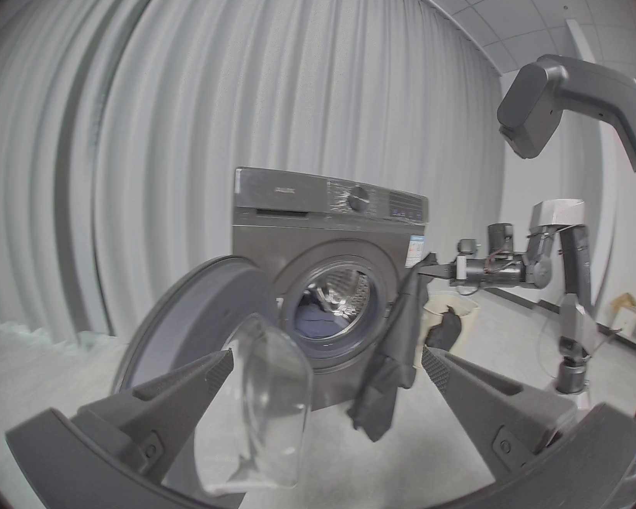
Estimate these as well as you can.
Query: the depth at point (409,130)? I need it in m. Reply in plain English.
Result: The camera is separated from point (409,130) by 1.125 meters.
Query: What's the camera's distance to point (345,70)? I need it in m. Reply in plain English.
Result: The distance from the camera to point (345,70) is 0.891 meters.
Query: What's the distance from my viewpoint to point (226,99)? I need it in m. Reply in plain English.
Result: The range from the camera to point (226,99) is 0.738 meters.
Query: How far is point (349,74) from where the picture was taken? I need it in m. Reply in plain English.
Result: In this image, the depth of point (349,74) is roughly 0.905 meters.
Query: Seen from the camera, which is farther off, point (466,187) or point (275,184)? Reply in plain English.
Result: From the camera's viewpoint, the farther of point (466,187) and point (275,184) is point (466,187).
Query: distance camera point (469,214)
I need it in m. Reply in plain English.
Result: Seen from the camera, point (469,214) lies at a depth of 1.589 meters.
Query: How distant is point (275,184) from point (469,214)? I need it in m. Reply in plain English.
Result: The distance of point (469,214) from point (275,184) is about 1.934 meters.
